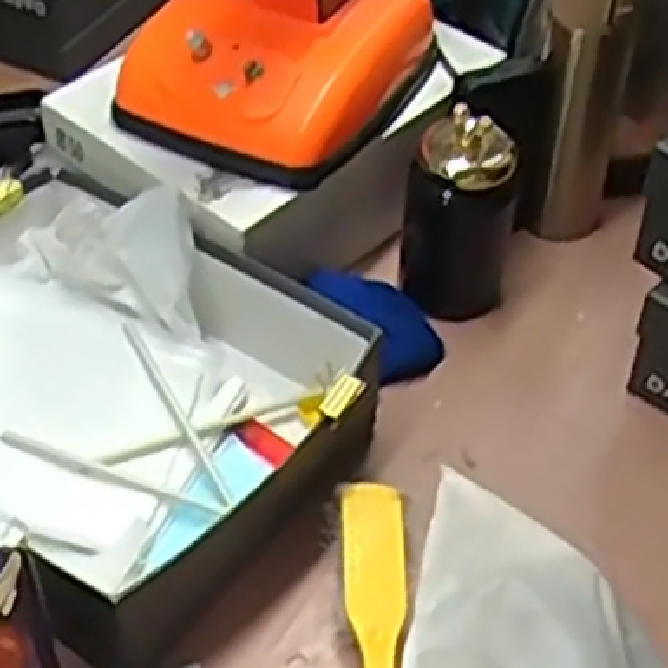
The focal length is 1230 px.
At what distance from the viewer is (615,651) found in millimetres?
665

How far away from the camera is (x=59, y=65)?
110.8cm

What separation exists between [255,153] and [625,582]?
374mm

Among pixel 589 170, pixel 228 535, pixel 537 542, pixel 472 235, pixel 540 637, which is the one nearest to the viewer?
pixel 540 637

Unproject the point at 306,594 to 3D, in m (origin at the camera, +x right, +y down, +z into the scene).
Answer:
(-0.017, 0.161, 0.756)

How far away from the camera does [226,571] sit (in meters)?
0.78

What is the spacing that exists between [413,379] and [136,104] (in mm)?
279

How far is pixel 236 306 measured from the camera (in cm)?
84.9

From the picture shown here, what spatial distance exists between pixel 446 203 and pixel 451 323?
10.1 centimetres

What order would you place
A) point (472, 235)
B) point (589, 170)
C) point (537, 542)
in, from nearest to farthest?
point (537, 542) < point (472, 235) < point (589, 170)

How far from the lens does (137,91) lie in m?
0.88

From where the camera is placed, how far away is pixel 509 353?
89.9cm

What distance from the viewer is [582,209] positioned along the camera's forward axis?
3.202 ft

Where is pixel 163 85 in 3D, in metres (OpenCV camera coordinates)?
(-0.120, -0.174, 0.864)

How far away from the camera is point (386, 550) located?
740mm

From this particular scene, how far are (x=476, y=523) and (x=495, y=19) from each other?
524mm

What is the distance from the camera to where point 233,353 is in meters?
0.86

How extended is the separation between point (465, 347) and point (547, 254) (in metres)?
0.12

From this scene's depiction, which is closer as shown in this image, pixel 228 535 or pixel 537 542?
pixel 537 542

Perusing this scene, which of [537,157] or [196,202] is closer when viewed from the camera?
[196,202]

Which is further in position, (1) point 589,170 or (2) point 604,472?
(1) point 589,170

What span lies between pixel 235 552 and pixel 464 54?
42.2 centimetres

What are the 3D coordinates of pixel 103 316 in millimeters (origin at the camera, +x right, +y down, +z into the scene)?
(-160, -12, 845)
